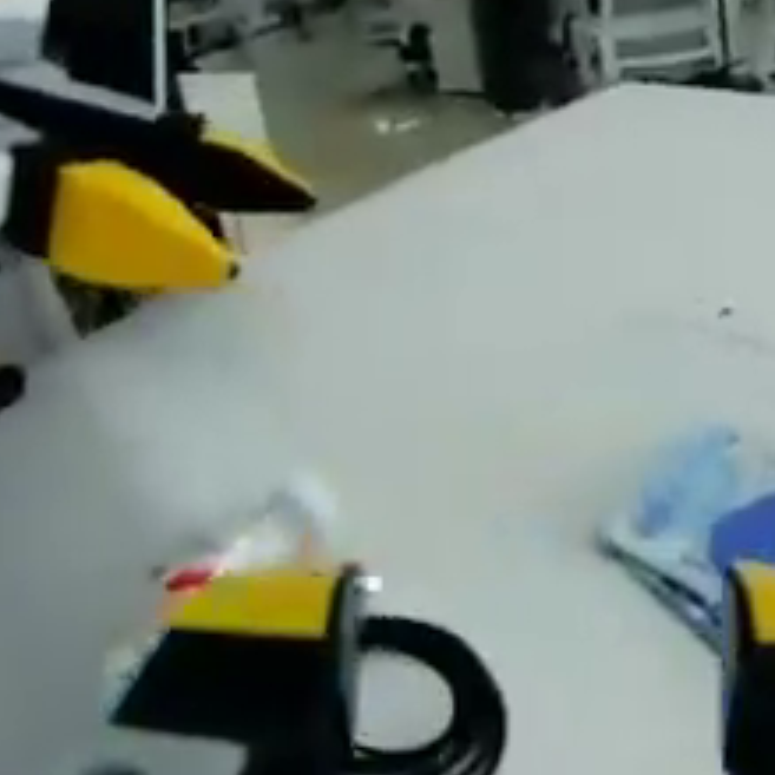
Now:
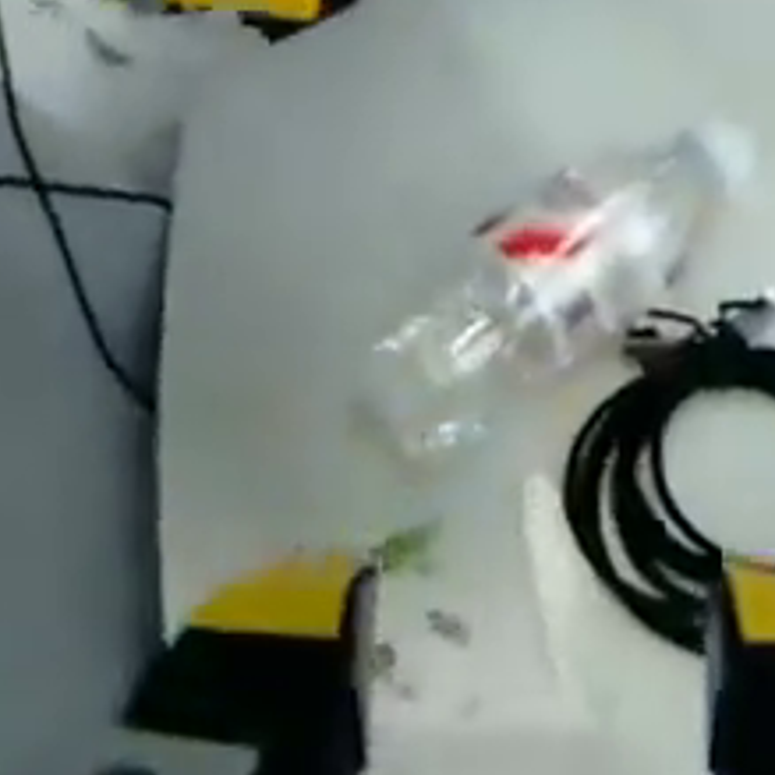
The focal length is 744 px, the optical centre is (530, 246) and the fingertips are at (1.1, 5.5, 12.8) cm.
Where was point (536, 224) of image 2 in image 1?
[192, 565]
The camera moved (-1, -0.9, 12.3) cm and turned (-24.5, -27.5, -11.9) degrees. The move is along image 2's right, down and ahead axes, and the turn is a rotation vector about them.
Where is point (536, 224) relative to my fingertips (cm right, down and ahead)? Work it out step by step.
Match in image 1: (192, 565)
Lens distortion: too large to triangulate
Estimated depth ≈ 25.3 cm
Right of the camera = (x - centre x) × depth / focal length = (536 - 530) × 25.3 / 744 = 0.2 cm
Down from the camera = (y - centre y) × depth / focal length = (224 - 246) × 25.3 / 744 = -0.7 cm
Offset = (right, down, depth) - fingertips = (0.2, -0.7, 25.3) - (1.1, 5.5, 12.8) = (-0.9, -6.2, 12.5) cm
If I closed now, would that point be between the fingertips? no
